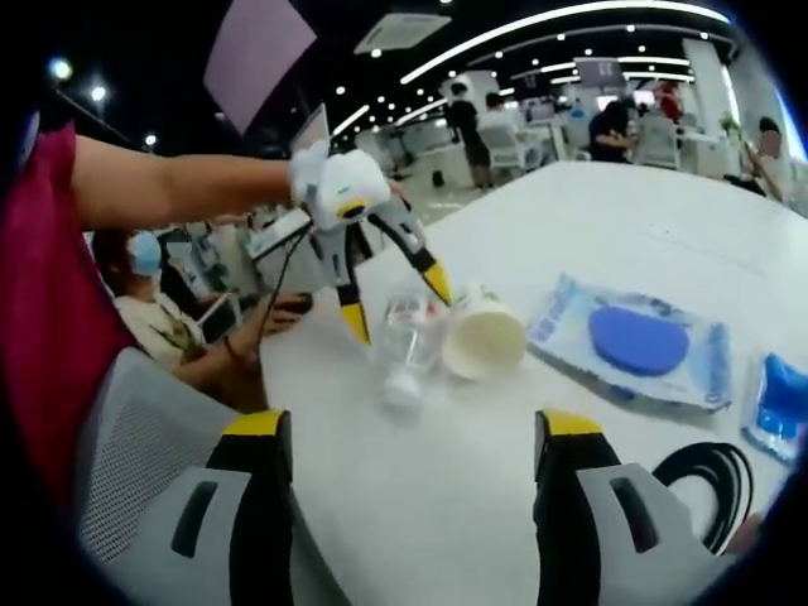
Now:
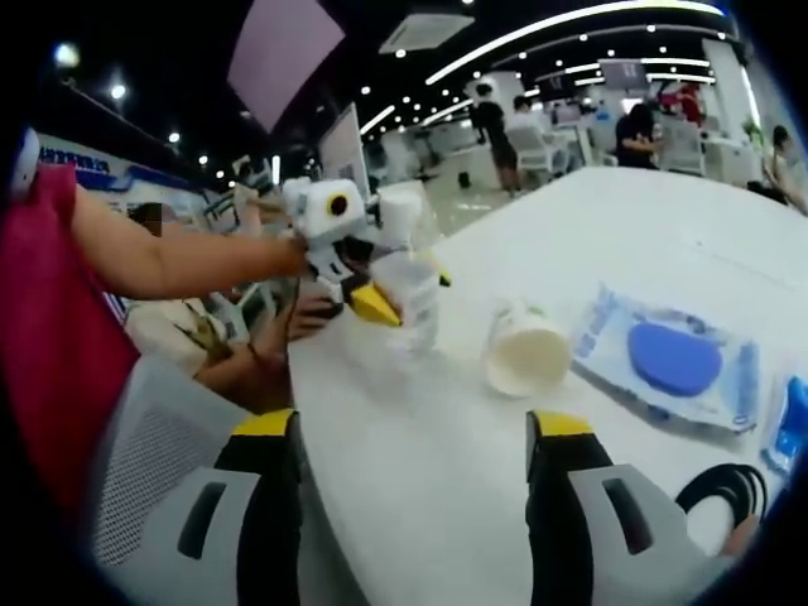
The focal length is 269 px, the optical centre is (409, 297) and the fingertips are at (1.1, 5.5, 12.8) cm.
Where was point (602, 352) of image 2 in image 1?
[562, 336]
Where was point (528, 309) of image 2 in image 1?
[485, 294]
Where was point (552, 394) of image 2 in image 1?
[510, 376]
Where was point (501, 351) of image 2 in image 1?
[457, 335]
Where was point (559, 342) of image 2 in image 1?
[515, 325]
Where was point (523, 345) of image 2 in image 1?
[478, 328]
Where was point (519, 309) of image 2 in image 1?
[475, 294]
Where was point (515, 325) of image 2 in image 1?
[470, 308]
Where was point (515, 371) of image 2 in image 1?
[472, 355]
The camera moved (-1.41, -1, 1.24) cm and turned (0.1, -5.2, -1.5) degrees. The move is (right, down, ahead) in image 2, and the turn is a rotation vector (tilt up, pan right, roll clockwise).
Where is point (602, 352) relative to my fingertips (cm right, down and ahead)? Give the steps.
Same point in image 1: (562, 336)
Lens distortion: too large to triangulate
Depth by eye ~ 19.7 cm
Right of the camera ~ 17.8 cm
Down from the camera ~ 5.1 cm
Offset = (right, down, depth) - fingertips = (17.8, 5.1, 19.7) - (1.1, 5.5, 12.8) = (16.7, -0.4, 6.9) cm
Is that point where the fingertips would close? no
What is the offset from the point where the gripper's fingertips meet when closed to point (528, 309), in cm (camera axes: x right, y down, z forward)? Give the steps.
Same point in image 1: (485, 294)
Lens distortion: too large to triangulate
Depth by eye ~ 21.3 cm
Right of the camera ~ 10.1 cm
Down from the camera ~ 1.0 cm
Offset = (right, down, depth) - fingertips = (10.1, 1.0, 21.3) - (1.1, 5.5, 12.8) = (9.0, -4.5, 8.5) cm
Is that point where the fingertips would close? no
